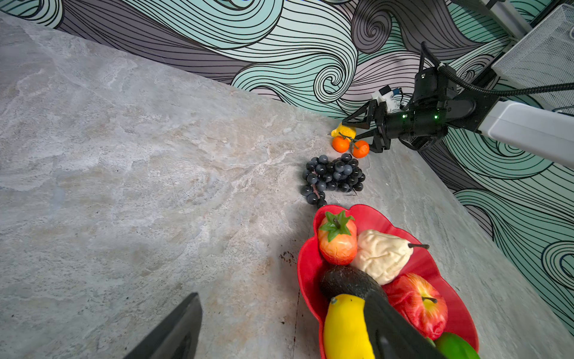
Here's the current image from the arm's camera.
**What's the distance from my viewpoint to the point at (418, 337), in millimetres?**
66 mm.

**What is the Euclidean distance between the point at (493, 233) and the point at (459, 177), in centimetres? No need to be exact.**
Best guess: 18 cm.

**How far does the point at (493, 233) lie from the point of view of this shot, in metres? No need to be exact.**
Depth: 0.61 m.

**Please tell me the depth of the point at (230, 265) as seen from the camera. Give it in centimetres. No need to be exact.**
I'd estimate 24 cm.

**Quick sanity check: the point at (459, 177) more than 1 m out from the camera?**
no

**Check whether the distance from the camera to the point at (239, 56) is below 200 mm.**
no

